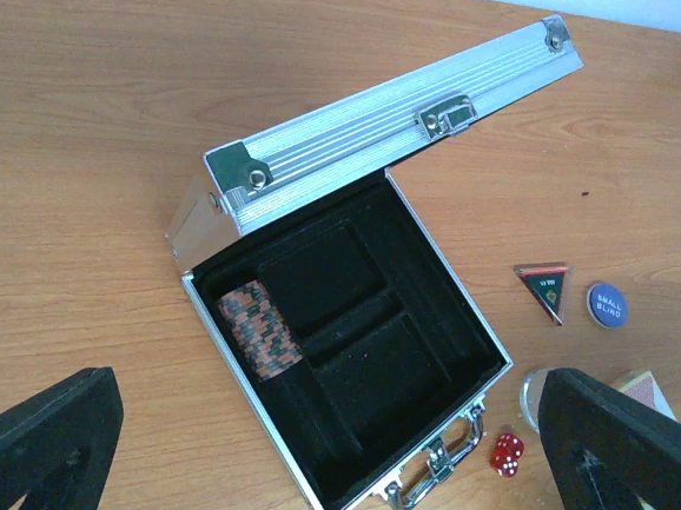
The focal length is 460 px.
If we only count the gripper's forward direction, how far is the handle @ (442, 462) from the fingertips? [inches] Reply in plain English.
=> The axial distance from the jaws to the handle @ (442, 462) is 7.2 in.
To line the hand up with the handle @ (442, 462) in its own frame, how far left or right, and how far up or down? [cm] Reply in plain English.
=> In the gripper's frame, pointing the fingers straight at the handle @ (442, 462) calls for a shift of 9.1 cm to the right and 25.3 cm down.
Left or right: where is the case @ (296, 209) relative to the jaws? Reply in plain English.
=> Aligning the TCP with the case @ (296, 209) requires a shift to the left.
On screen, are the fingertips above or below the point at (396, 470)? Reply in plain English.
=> The fingertips appear above the point at (396, 470) in the picture.
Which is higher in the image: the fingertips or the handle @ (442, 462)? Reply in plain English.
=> In the image, the fingertips appear higher than the handle @ (442, 462).
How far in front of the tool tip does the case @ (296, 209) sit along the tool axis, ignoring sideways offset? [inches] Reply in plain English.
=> Along where the gripper points, the separation between its tips and the case @ (296, 209) is 3.1 in.
